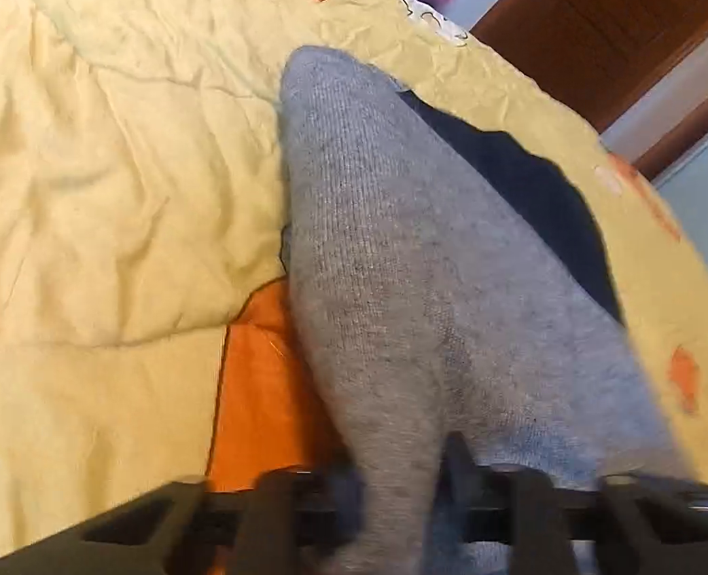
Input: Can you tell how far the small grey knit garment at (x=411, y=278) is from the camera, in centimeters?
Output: around 15.3 centimeters
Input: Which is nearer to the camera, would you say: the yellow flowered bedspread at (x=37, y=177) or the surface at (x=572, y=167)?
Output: the yellow flowered bedspread at (x=37, y=177)
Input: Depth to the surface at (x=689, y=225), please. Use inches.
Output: around 45.6 inches
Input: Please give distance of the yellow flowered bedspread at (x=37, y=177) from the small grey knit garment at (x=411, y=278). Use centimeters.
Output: around 13.0 centimeters
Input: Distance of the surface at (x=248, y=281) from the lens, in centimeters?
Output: around 17.4 centimeters
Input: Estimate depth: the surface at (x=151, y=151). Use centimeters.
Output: around 18.5 centimeters
